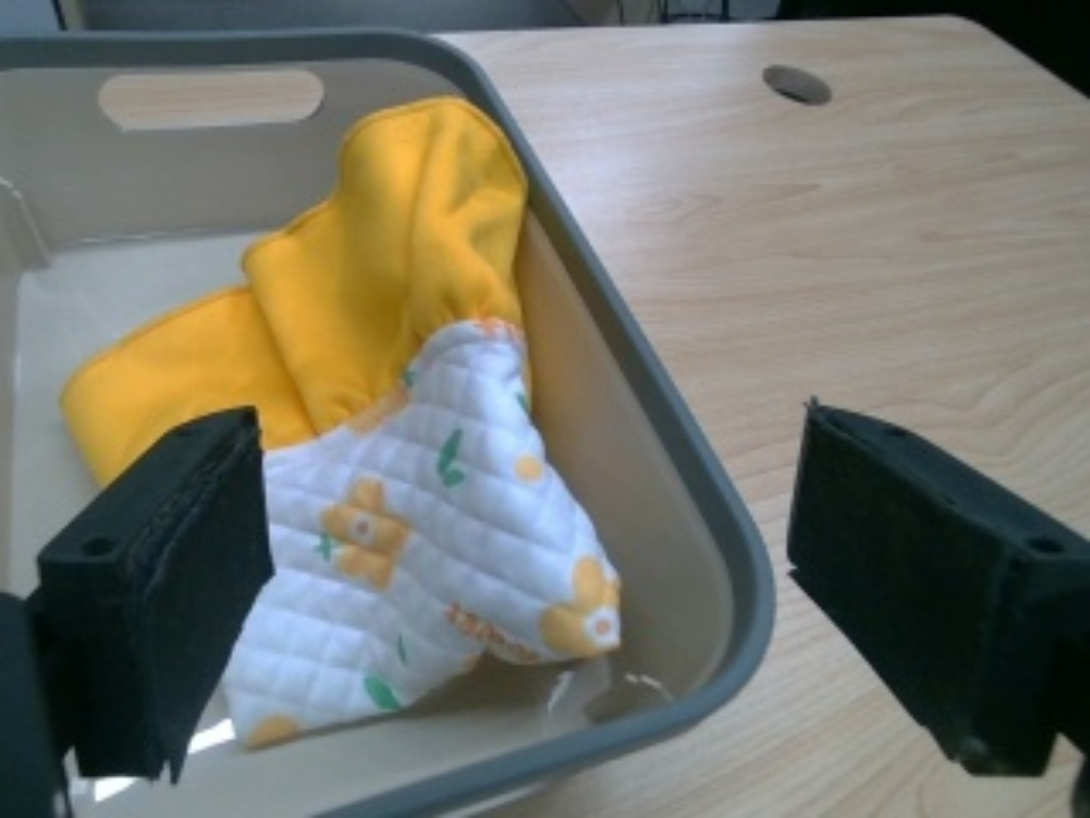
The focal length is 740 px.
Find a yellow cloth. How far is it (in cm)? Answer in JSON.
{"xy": [386, 264], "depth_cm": 21.3}
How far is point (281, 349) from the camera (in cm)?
23.7
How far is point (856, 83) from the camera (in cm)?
51.8
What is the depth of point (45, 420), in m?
0.260
